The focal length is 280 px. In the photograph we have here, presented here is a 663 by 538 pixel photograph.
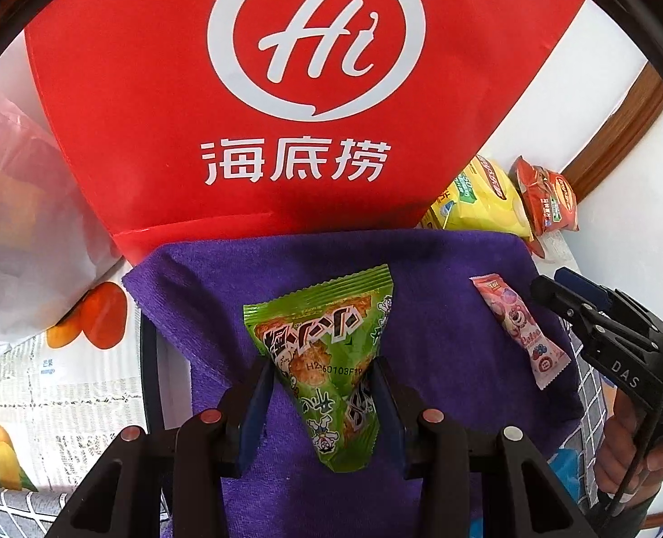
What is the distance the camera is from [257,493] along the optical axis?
0.377ft

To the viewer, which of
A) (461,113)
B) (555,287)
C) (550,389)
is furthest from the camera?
(550,389)

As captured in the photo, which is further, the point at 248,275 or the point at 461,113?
the point at 248,275

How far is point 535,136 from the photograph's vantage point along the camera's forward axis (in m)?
0.30

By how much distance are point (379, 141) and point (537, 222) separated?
1.134 ft

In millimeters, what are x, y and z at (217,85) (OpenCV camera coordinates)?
(-42, -72, 83)

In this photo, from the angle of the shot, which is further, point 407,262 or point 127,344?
point 407,262

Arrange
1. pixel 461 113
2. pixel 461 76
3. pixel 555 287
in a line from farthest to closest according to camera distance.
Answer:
pixel 555 287
pixel 461 113
pixel 461 76

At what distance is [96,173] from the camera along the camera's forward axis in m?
0.09

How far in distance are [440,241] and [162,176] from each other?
195 mm

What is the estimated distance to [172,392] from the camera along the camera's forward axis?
127mm

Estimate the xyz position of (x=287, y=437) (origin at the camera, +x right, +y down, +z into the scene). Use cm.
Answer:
(-2.5, 9.6, 13.8)

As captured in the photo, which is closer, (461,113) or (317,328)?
(317,328)

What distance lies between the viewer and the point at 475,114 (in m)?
0.12

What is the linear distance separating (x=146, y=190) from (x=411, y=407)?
0.15 m

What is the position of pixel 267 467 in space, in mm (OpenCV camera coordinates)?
(-36, 112, 125)

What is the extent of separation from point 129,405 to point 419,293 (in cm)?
22.3

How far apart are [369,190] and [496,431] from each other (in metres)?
0.20

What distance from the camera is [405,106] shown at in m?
0.11

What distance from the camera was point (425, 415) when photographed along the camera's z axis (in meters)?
0.07

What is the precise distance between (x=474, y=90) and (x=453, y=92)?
0.042 feet

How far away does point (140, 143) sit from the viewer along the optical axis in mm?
90

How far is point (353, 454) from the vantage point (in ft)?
0.34
